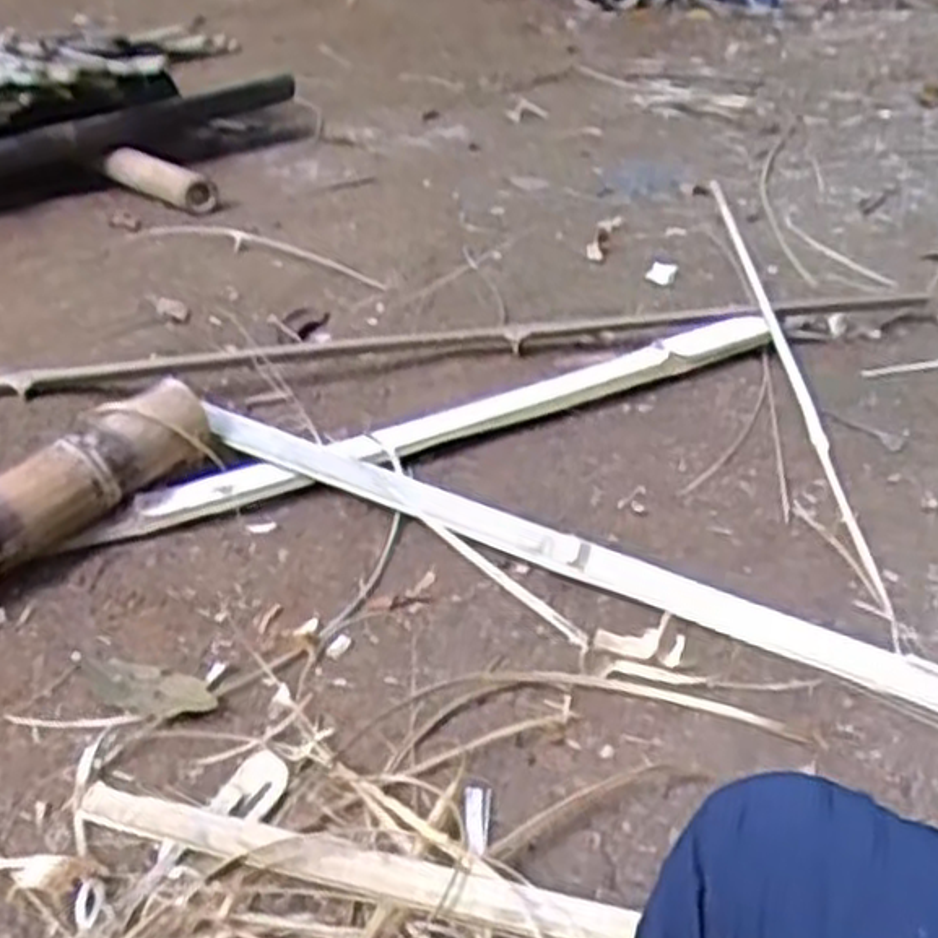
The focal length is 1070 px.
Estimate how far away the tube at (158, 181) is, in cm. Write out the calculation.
Endpoints: (101, 158), (218, 203)
Real span ≈ 20.8 cm
Apparent span = √((218 - 101)² + (203 - 158)²) = 125 px
Distance = focal length × real span / apparent span = 1070 × 20.8 / 125 = 178.0 cm
